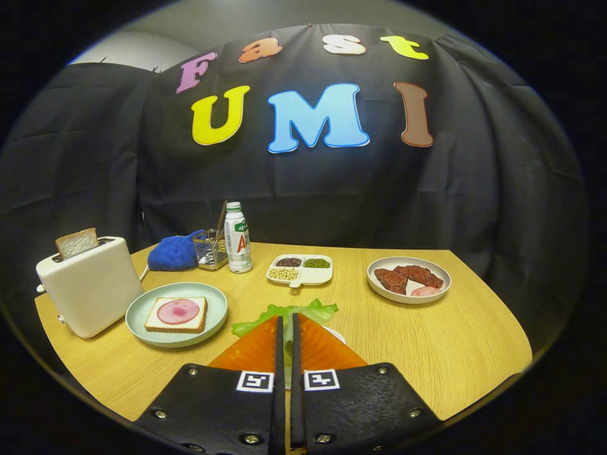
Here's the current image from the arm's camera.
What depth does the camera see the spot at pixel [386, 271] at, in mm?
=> 471 mm
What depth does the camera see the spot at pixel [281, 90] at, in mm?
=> 643 mm
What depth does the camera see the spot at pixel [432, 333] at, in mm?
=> 251 mm
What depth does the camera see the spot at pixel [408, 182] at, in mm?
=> 638 mm
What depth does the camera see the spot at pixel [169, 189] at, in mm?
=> 852 mm
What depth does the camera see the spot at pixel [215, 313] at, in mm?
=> 318 mm
